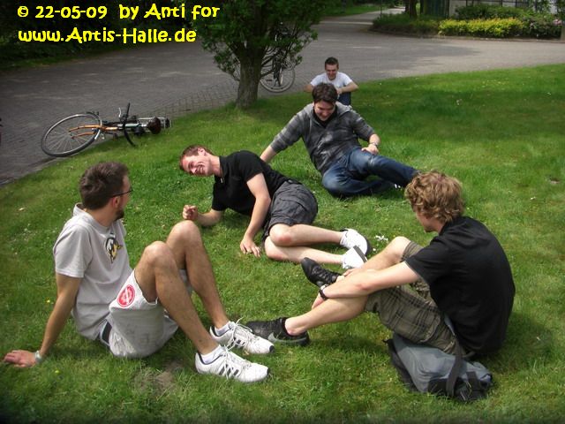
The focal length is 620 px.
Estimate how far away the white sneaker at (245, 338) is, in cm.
276.6
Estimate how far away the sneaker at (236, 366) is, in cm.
256.7
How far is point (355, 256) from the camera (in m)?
3.59
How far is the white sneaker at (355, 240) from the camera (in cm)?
385.6
